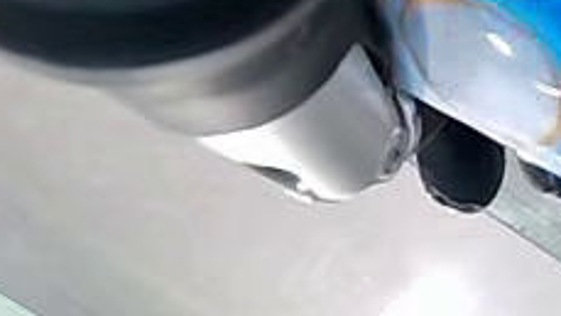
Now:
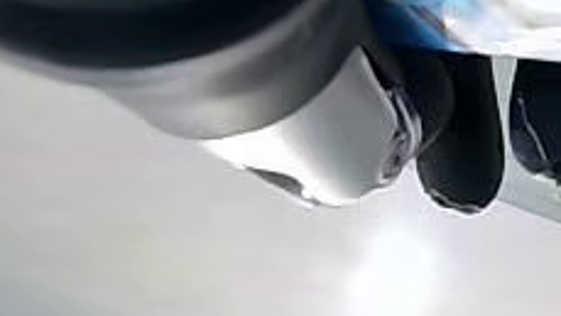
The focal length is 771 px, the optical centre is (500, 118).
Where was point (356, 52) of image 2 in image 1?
on the gripper
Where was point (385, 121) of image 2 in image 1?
on the gripper
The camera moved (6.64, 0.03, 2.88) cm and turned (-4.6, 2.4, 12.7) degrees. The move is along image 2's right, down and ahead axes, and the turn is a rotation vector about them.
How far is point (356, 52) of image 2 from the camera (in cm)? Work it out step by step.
Match in image 1: it moves with the camera, so can't triangulate
Estimated depth ≈ 10.3 cm
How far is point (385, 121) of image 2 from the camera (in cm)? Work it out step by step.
Match in image 1: it moves with the camera, so can't triangulate
Estimated depth ≈ 12.0 cm
